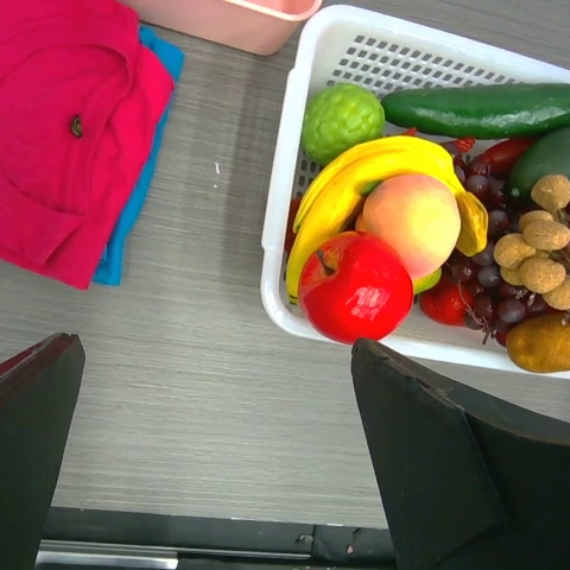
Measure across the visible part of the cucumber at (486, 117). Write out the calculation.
Real size ≈ 4.7 cm
Opposite edges: (485, 85), (487, 139)
Apparent size = sqrt((487 - 485)^2 + (139 - 85)^2) = 54 px
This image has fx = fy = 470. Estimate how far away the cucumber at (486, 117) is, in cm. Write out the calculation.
Depth = focal length * real size / apparent size = 470 * 4.7 / 54 = 40.9 cm
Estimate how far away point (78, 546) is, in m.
0.423
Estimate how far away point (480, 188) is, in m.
0.390
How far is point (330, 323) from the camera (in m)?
0.309
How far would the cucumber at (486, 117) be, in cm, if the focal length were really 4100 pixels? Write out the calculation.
Depth = focal length * real size / apparent size = 4100 * 4.7 / 54 = 356.9 cm
